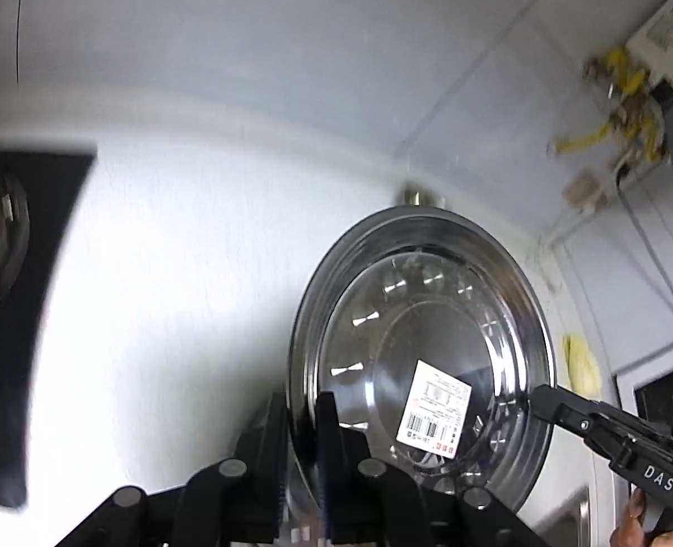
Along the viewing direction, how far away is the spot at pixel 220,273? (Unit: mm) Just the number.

342

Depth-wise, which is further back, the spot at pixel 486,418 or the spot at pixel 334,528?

spot at pixel 486,418

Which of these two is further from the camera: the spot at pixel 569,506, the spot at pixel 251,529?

spot at pixel 569,506

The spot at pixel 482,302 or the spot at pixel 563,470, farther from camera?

spot at pixel 563,470

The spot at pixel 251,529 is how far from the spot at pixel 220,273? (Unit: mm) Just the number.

308

